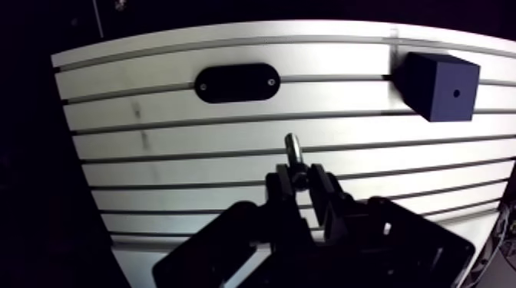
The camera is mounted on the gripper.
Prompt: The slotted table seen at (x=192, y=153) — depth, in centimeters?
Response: 41.1cm

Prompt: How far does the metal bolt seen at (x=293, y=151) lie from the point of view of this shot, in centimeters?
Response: 19.0cm

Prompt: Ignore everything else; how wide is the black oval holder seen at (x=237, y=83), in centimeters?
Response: 4.5cm

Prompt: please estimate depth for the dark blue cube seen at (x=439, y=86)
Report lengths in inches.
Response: 11.1in

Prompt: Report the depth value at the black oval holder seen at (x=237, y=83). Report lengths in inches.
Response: 13.6in

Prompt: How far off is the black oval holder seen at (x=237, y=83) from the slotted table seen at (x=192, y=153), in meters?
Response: 0.126m

